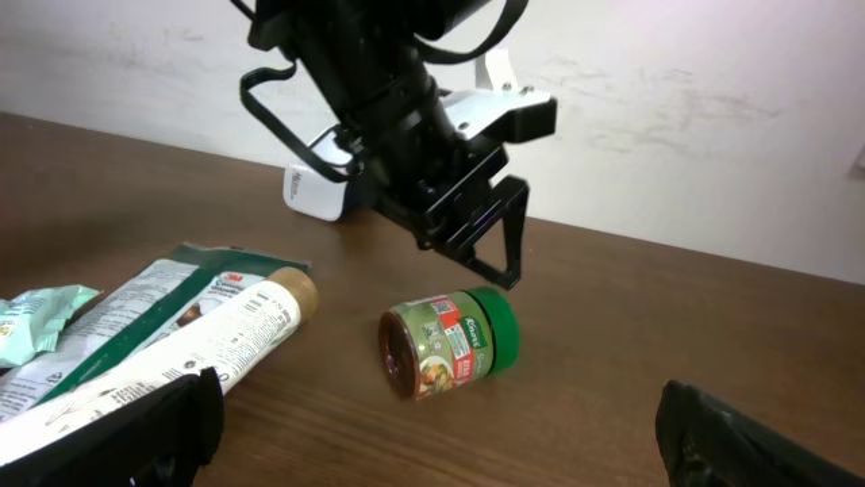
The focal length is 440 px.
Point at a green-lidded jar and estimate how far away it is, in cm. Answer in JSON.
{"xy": [449, 336], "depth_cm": 29.4}
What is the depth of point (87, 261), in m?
0.42
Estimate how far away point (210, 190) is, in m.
0.60
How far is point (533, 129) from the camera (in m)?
0.29
